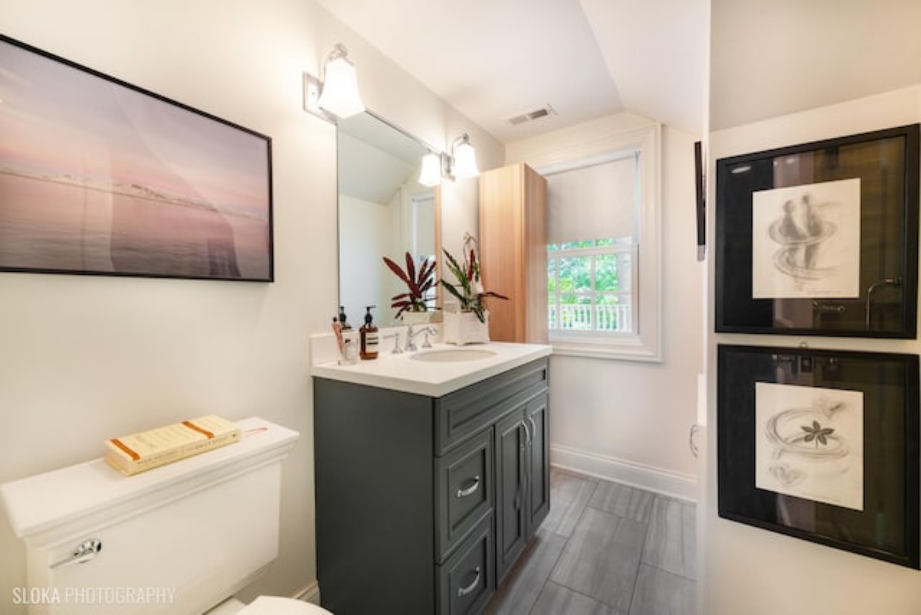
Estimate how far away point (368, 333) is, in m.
1.47
